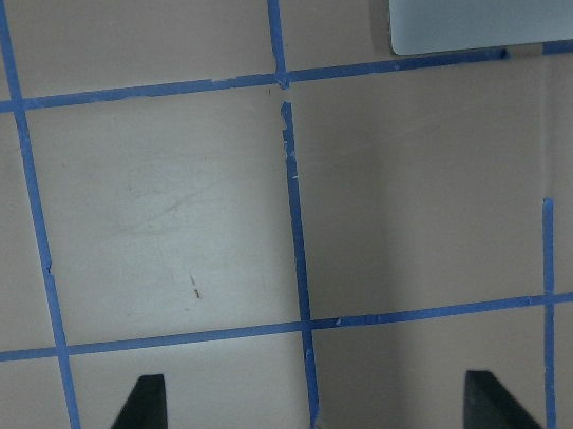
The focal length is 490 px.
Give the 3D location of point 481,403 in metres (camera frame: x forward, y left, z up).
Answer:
(0.123, -0.048, -0.047)

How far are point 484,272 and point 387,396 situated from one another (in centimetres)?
15.9

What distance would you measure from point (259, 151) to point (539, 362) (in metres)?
0.35

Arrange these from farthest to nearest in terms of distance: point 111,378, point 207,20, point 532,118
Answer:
point 111,378, point 532,118, point 207,20

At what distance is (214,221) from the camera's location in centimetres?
45.9

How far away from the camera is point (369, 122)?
17.42 inches

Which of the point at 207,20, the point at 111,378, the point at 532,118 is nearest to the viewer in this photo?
the point at 207,20

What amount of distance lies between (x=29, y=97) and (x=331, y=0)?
0.907 feet

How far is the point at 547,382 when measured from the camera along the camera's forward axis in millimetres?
505

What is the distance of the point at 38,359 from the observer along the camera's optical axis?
480mm

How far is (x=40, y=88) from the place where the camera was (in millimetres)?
426

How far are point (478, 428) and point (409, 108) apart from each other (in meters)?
0.35

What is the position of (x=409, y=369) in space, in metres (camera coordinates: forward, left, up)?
(0.499, -0.123, -0.155)

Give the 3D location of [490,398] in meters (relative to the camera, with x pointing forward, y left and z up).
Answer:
(0.120, -0.049, -0.044)

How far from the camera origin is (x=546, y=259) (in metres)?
0.48

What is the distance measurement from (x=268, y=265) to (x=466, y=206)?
0.19 m

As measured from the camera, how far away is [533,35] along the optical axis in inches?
16.75

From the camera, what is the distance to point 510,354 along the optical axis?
0.50 meters

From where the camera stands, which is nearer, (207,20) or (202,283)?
(207,20)

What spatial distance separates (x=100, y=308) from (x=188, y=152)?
0.571 ft

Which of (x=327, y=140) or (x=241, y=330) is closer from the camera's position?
(x=327, y=140)

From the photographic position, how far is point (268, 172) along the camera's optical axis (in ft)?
1.48

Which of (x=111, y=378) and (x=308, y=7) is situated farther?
(x=111, y=378)
